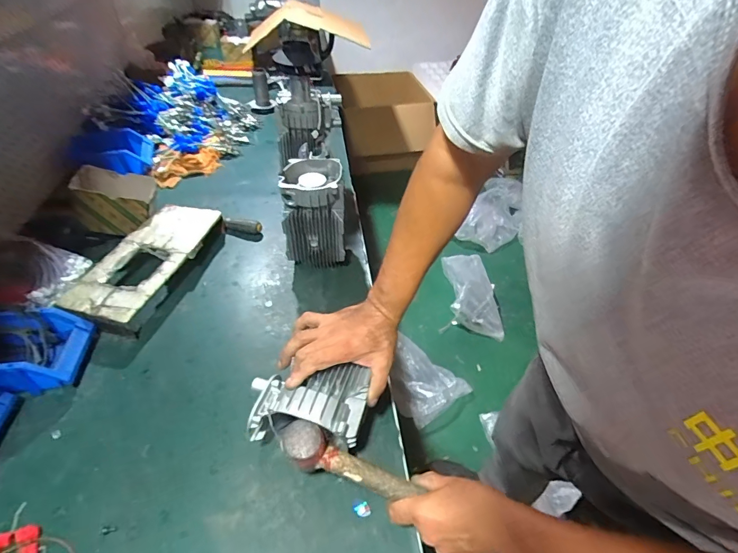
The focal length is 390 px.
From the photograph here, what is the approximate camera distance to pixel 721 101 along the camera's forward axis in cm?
15.0

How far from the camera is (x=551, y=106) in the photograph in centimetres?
24.4

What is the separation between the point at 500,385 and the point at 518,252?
2.819 ft

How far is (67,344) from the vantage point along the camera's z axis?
2.104 feet

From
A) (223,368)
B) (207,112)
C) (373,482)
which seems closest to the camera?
(373,482)

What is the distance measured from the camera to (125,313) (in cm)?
66.2

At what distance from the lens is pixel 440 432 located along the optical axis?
1322mm

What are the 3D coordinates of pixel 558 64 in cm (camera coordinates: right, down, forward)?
(11.0, -12.4, 22.6)

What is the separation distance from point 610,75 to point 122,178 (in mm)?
1021

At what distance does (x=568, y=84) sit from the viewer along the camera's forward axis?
23.0 centimetres

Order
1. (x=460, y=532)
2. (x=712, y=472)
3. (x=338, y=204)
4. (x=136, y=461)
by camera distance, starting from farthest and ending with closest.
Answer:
(x=338, y=204), (x=136, y=461), (x=460, y=532), (x=712, y=472)

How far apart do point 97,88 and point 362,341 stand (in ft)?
4.352

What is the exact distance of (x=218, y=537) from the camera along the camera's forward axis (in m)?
0.481

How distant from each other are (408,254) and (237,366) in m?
0.370

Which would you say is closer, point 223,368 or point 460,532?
point 460,532

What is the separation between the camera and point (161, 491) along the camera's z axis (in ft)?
1.699

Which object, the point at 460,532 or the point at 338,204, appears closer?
the point at 460,532

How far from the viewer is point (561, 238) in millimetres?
255

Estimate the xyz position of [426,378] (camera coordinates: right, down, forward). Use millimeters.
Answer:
(211, 374, 1419)

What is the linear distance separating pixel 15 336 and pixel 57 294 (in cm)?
10.8

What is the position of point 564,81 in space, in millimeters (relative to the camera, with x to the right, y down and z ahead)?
(116, -116, 231)

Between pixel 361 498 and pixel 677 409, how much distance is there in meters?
0.433

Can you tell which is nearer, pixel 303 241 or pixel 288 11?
pixel 303 241
